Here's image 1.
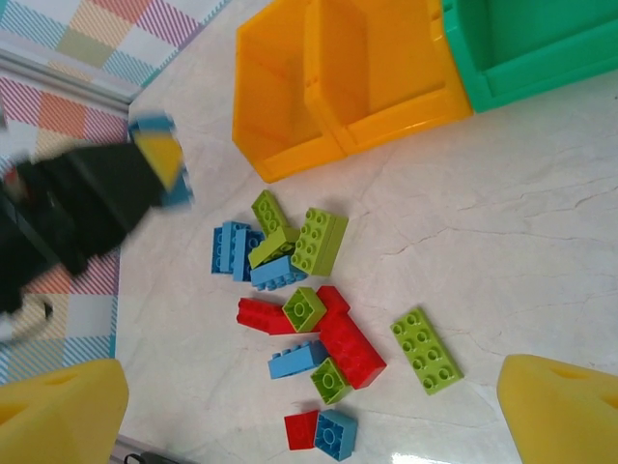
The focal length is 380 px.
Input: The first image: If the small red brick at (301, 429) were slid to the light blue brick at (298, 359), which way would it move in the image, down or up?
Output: up
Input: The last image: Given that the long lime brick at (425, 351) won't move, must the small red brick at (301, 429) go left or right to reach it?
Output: right
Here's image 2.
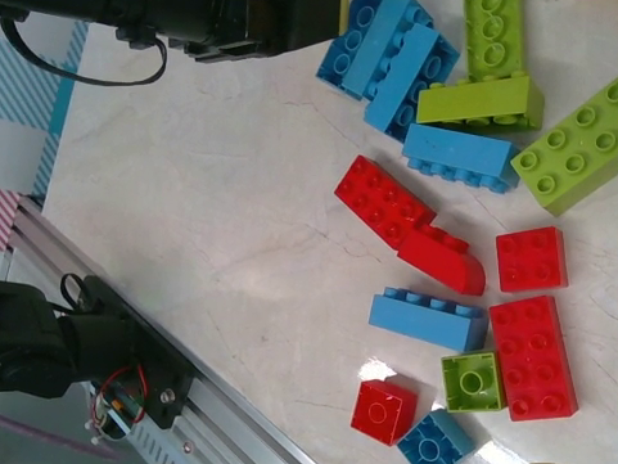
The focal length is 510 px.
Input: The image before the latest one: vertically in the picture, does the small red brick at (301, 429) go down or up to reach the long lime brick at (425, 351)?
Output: up
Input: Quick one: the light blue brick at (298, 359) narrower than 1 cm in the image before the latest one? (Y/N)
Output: N
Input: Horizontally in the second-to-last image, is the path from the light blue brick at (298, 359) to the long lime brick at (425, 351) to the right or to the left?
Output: right
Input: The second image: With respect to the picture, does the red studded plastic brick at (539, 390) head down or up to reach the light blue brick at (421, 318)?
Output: up
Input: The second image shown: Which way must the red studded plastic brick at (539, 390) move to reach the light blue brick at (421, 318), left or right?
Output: left
